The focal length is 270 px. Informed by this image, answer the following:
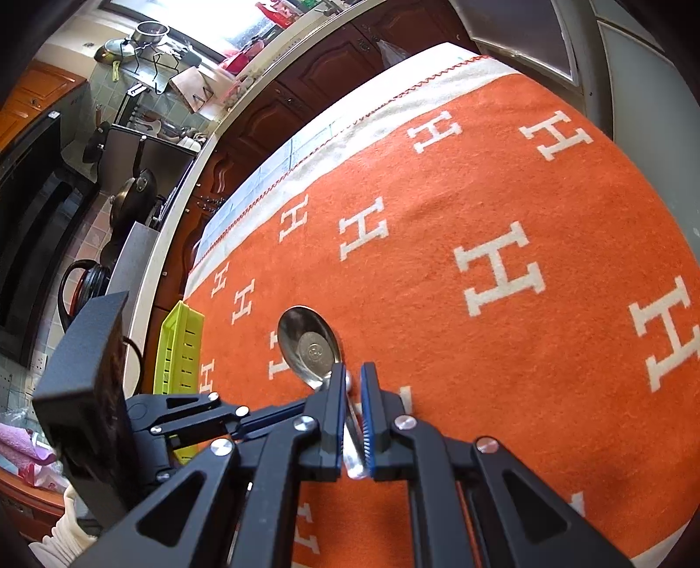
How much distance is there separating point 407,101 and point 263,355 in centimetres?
31.2

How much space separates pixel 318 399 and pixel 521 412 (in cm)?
9.4

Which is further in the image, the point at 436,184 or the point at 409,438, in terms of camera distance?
the point at 436,184

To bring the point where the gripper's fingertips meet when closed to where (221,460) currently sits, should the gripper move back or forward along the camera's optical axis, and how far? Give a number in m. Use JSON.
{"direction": "back", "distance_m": 0.070}

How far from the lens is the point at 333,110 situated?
35.7 cm

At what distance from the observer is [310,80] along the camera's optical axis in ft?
2.44

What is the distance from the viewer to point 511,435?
0.10 m

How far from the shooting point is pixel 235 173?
0.91 meters

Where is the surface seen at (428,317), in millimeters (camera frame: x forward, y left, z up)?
(149, -44, -10)

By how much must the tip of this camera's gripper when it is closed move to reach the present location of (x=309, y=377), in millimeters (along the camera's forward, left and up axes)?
(47, 29, -15)

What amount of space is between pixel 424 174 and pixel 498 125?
79 mm

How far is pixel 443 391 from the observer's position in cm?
12.9

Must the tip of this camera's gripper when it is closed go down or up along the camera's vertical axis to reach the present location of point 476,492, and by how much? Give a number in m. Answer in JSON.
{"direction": "down", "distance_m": 0.017}

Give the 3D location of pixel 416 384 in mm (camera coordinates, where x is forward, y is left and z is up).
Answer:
(140, -36, -46)

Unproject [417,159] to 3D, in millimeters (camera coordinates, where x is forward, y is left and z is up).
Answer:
(196, -55, 118)

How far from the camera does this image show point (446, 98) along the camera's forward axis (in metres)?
0.20

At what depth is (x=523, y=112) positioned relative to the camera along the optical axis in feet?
0.46

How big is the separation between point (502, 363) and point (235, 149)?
1230 millimetres

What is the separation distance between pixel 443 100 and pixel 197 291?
18.84 inches

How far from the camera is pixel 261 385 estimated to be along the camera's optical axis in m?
0.23

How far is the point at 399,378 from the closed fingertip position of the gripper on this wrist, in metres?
0.03

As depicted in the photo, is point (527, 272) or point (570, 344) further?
point (527, 272)

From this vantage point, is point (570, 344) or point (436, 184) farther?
point (436, 184)

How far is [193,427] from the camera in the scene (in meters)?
0.13

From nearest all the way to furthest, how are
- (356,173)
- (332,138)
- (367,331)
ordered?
1. (367,331)
2. (356,173)
3. (332,138)

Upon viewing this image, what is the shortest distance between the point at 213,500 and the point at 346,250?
0.19m

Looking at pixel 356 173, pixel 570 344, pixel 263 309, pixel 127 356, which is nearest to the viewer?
pixel 570 344
